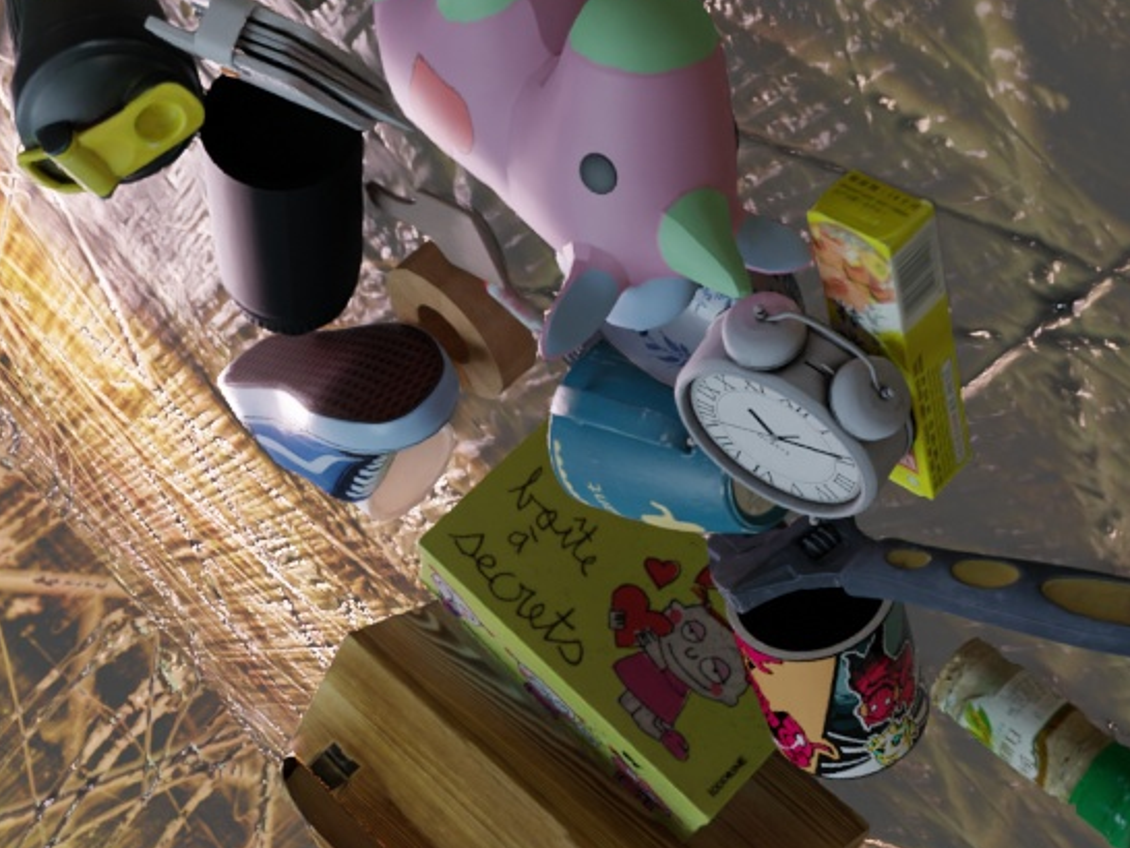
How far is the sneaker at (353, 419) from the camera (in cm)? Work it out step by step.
Edges: (218, 386), (460, 386)
True span across the line of sight ≈ 14.3 cm
Span in pixels = 460 - 218 = 242 px
Focal length ≈ 1900 px
Depth = focal length * true span / span in pixels = 1900 * 14.3 / 242 = 112.3 cm
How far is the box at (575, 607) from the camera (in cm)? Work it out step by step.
Edges: (478, 483), (771, 757)
True span across the line of sight ≈ 22.5 cm
Span in pixels = sqrt((771 - 478)^2 + (757 - 483)^2) = 401 px
Depth = focal length * true span / span in pixels = 1900 * 22.5 / 401 = 106.6 cm
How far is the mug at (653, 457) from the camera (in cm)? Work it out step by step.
Edges: (591, 344), (760, 531)
True span across the line of sight ≈ 11.7 cm
Span in pixels = sqrt((760 - 591)^2 + (531 - 344)^2) = 252 px
Depth = focal length * true span / span in pixels = 1900 * 11.7 / 252 = 88.2 cm
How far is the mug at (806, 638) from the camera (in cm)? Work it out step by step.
Edges: (781, 530), (875, 774)
True span across the line of sight ≈ 12.9 cm
Span in pixels = sqrt((875 - 781)^2 + (774 - 530)^2) = 261 px
Depth = focal length * true span / span in pixels = 1900 * 12.9 / 261 = 93.9 cm
